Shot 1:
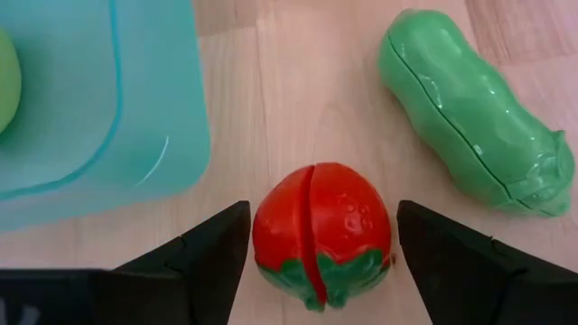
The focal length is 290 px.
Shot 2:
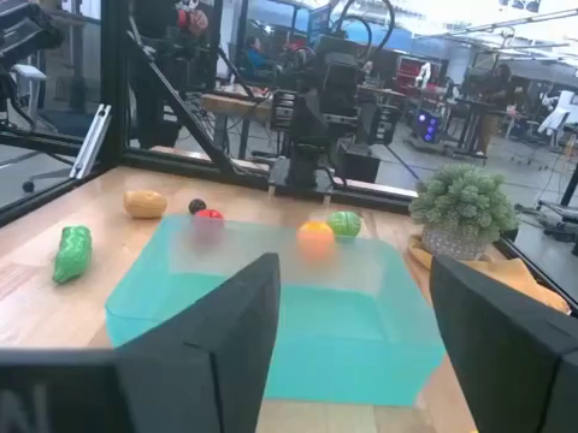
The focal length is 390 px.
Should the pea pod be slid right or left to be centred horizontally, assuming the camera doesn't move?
Right
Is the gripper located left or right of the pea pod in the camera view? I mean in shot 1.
Left
